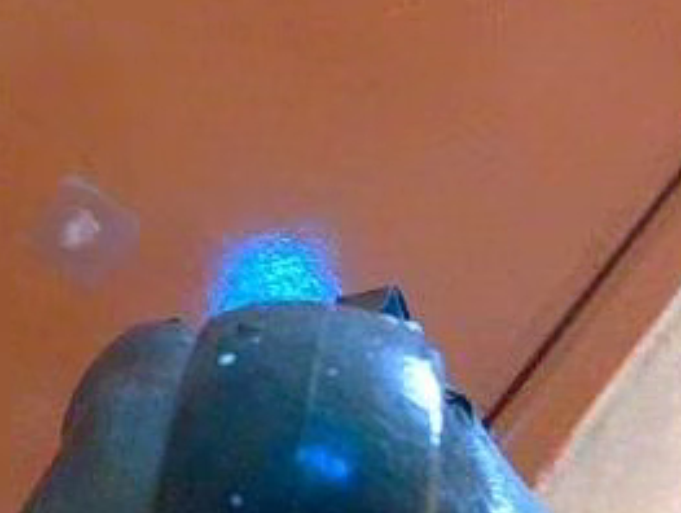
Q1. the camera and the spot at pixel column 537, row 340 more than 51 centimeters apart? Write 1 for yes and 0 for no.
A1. 1

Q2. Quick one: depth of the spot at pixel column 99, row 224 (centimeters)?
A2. 64.3

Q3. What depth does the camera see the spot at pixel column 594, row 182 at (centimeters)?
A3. 67.5

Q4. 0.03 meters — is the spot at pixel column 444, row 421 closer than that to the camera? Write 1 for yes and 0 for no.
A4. 0

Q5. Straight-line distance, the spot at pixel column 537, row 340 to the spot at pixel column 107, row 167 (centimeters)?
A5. 28.3

